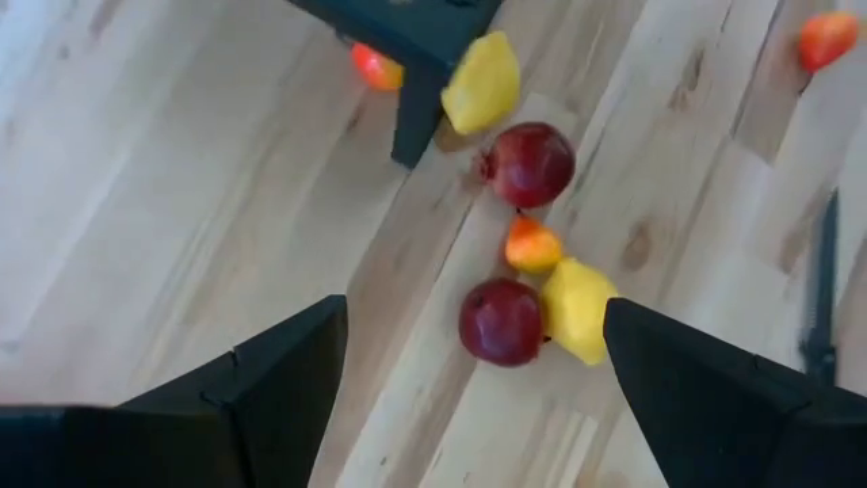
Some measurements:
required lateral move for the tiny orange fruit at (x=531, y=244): right
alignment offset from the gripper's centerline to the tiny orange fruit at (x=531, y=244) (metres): right 0.04 / down 0.03
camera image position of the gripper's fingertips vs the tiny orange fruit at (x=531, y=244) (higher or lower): lower
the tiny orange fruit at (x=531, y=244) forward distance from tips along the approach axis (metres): 0.14
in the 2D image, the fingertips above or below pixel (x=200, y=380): above
